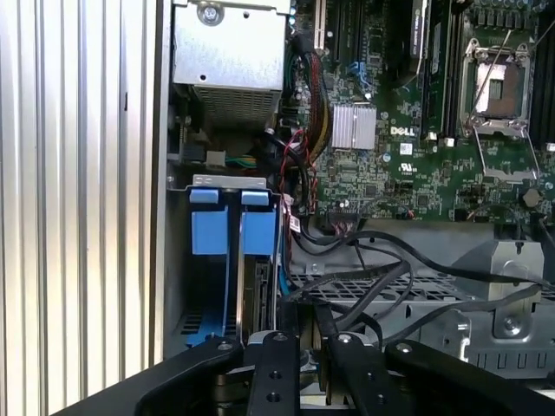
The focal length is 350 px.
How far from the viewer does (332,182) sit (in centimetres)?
35.4

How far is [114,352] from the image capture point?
35.7cm

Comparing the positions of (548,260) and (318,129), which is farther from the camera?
(548,260)

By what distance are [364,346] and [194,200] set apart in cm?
13.5

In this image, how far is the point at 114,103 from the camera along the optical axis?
34.7cm

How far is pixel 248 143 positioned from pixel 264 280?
0.523 feet

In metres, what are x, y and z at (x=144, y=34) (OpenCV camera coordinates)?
(-0.135, -0.182, 0.347)

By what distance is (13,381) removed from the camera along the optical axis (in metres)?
0.346

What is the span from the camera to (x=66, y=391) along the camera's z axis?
352 millimetres

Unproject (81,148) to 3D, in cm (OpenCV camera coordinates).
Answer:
(-19.7, -6.5, 34.5)

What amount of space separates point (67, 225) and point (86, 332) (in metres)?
0.112

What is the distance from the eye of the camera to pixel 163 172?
7.62 inches

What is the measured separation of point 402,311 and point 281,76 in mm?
212

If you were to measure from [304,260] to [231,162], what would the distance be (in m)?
0.149

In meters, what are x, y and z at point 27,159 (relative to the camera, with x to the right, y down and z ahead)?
(-0.249, -0.054, 0.339)

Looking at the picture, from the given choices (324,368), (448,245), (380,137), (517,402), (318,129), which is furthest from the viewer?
(448,245)

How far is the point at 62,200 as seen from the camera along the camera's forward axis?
13.57 inches

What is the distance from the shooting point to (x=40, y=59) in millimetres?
336

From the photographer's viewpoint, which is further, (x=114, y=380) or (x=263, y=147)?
(x=114, y=380)

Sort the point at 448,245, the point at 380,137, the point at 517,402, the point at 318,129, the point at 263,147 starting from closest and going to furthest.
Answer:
1. the point at 517,402
2. the point at 318,129
3. the point at 263,147
4. the point at 380,137
5. the point at 448,245

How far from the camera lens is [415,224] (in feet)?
1.248

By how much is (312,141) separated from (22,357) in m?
0.361

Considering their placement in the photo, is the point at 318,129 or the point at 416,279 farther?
the point at 416,279
